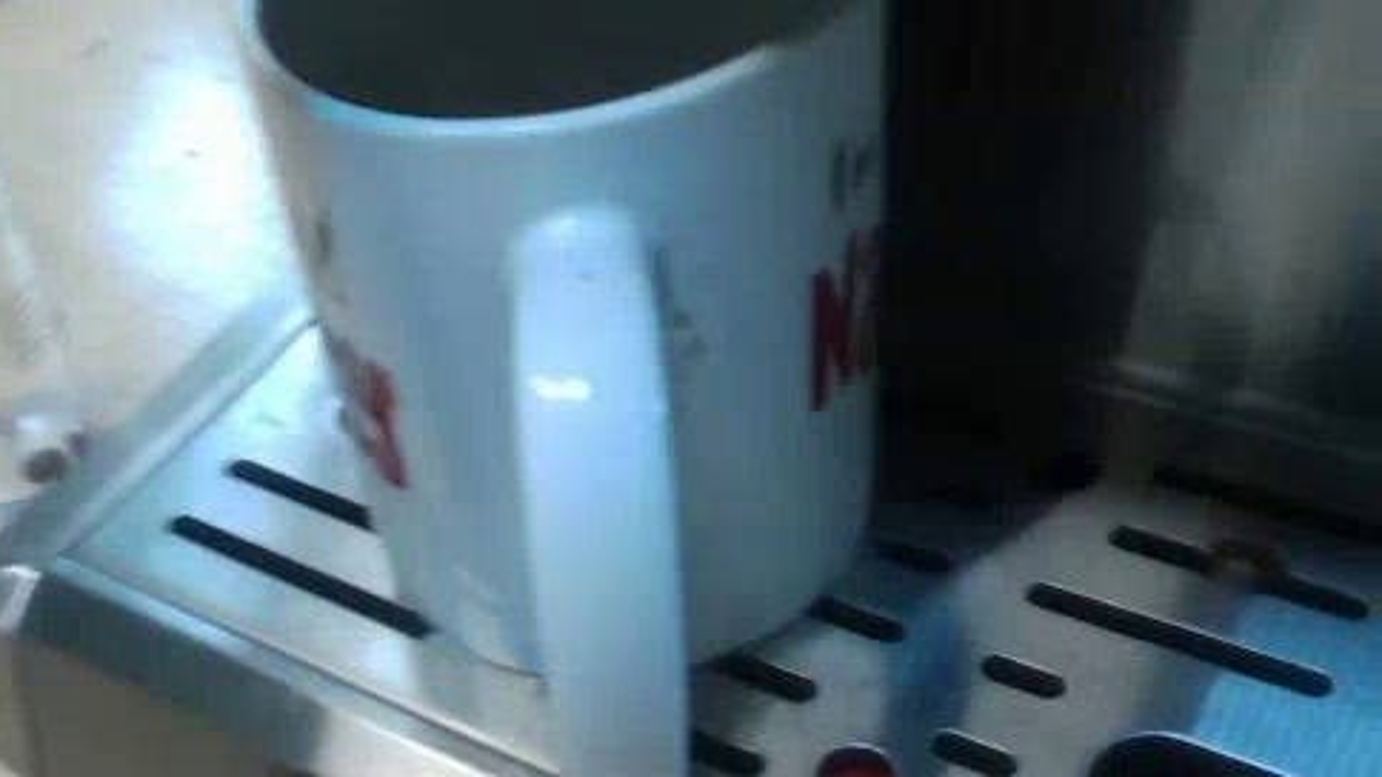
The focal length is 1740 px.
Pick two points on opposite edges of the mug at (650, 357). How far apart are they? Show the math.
Actual span ≈ 7.4 cm
Endpoints: (329, 357), (872, 357)
Span in the image = 872 − 329 = 543 px
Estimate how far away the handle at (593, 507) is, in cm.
18.1
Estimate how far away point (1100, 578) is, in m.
0.26
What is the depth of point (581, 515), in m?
0.18
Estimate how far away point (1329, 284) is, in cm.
25.5
